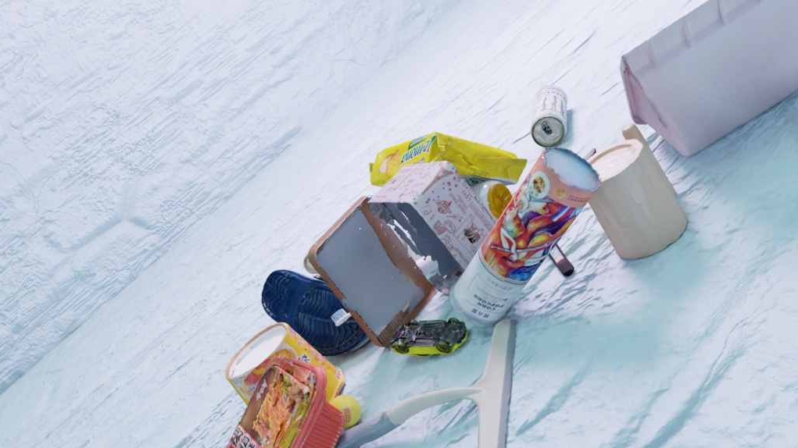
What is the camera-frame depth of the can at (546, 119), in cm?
120.9
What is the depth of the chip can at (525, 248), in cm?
78.7
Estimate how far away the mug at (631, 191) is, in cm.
79.1
